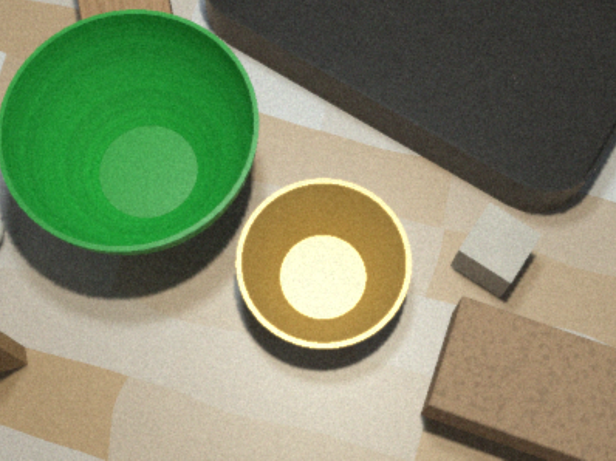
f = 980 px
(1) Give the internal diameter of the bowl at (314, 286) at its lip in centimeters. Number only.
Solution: 8.8
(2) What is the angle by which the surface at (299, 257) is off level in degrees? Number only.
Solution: 0
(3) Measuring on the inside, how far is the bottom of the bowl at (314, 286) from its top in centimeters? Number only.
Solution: 3.4
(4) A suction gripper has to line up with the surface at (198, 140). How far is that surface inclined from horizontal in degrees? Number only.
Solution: 47
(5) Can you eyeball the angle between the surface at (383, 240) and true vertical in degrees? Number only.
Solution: 31
